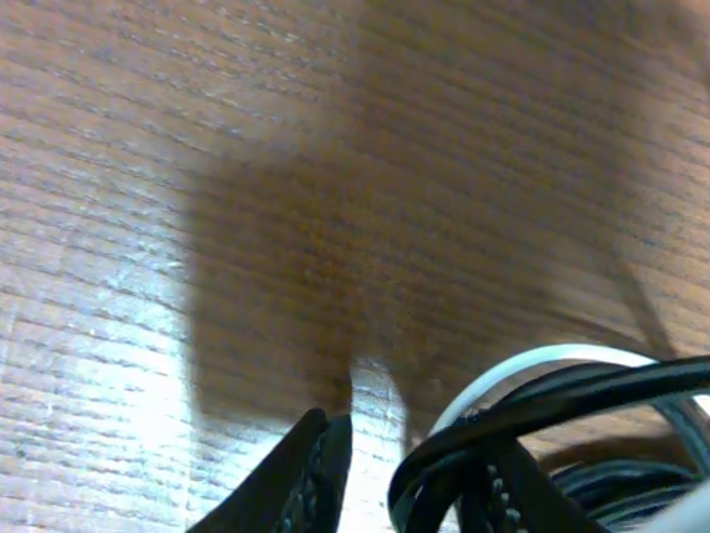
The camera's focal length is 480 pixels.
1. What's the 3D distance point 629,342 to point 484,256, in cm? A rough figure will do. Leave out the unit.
4
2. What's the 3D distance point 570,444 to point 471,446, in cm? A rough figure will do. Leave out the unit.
3
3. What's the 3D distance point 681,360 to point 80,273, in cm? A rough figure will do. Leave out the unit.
12
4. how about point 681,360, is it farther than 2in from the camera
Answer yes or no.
Yes
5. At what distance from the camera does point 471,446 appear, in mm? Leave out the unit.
85
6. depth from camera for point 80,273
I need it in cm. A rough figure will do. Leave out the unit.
9
